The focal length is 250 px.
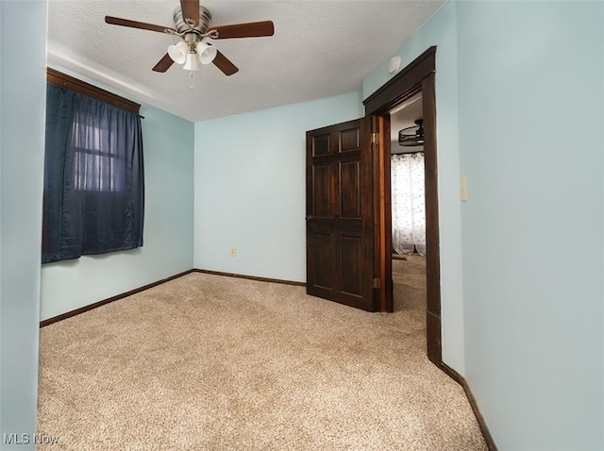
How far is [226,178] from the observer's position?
3.79 meters

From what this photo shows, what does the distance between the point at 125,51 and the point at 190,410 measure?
2.72 m

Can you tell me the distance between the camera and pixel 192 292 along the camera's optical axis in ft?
9.95

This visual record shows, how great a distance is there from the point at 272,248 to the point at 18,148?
3155mm

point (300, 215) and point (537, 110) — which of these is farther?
point (300, 215)

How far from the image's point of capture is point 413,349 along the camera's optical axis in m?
1.80

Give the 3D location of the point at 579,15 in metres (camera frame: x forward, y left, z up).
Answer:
(0.62, -0.68, 0.51)

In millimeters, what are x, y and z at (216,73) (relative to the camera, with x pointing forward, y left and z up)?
(2490, 837, 1494)

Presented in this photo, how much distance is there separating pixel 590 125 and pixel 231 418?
164 cm

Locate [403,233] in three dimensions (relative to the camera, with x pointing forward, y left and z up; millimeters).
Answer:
(5473, -2186, -173)

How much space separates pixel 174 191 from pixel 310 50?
2.61m

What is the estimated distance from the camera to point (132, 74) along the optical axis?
2514mm

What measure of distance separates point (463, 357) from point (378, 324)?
0.81 meters

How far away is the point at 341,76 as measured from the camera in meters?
2.62

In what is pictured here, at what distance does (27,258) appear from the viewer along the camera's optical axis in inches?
15.5

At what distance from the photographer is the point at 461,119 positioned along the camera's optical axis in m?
1.42

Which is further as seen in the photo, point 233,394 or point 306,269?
point 306,269

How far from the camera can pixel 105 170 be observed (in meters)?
2.67

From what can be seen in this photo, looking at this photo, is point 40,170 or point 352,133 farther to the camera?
point 352,133

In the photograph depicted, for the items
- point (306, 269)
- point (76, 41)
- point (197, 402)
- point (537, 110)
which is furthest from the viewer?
point (306, 269)

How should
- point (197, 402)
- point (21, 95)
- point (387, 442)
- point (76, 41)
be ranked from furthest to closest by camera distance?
point (76, 41) > point (197, 402) > point (387, 442) > point (21, 95)

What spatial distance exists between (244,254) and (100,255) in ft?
5.40

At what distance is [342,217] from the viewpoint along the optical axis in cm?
266
